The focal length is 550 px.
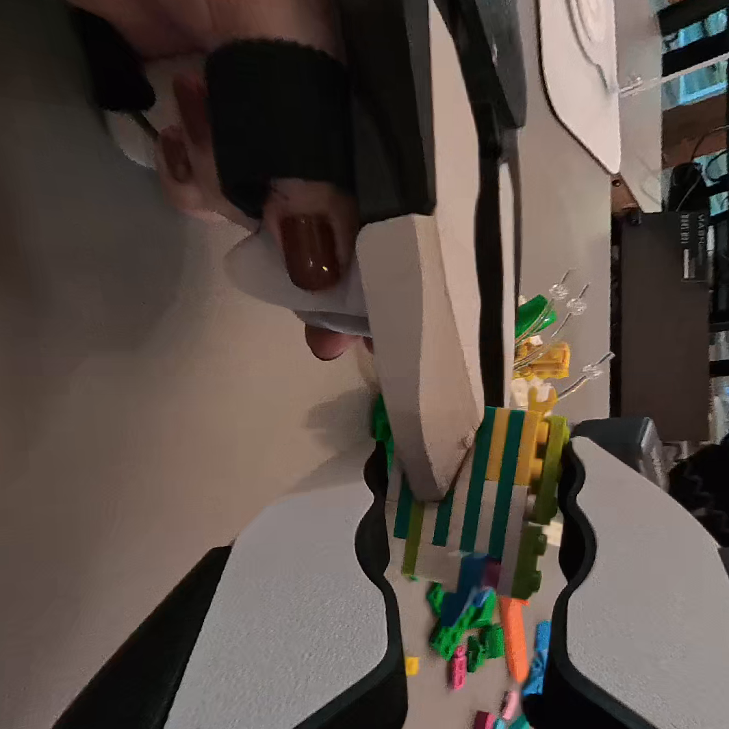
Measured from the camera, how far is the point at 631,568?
0.076 meters

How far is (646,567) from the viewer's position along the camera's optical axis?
3.00 inches

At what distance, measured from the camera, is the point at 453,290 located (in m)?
0.108

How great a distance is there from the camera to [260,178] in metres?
0.121

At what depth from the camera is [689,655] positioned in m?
0.060

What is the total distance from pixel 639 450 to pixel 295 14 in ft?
1.096

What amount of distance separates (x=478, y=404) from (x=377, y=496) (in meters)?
0.028

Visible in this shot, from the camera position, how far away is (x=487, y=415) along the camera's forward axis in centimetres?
11.7

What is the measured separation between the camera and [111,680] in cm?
7.2

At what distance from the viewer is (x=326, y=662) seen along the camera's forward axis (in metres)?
0.069

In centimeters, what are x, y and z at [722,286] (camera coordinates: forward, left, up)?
(166.7, -115.6, 25.3)

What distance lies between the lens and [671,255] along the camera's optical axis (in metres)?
0.583

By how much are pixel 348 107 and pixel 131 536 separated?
13.0 centimetres

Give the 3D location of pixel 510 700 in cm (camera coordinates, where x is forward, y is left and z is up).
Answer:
(29.0, -8.7, -20.3)

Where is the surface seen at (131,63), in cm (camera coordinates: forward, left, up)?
(17.6, 5.5, 7.2)
